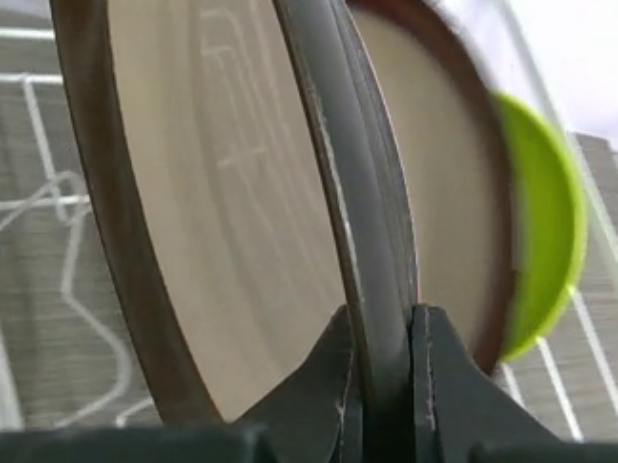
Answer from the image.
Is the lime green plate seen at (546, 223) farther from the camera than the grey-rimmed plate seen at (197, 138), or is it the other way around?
lime green plate

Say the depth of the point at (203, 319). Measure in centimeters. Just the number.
23.7

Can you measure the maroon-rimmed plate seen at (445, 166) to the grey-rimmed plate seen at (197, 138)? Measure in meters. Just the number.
0.076

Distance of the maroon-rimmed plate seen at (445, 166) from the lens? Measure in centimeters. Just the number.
23.3

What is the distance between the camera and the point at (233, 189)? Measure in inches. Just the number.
8.5

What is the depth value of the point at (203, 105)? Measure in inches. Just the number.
8.6

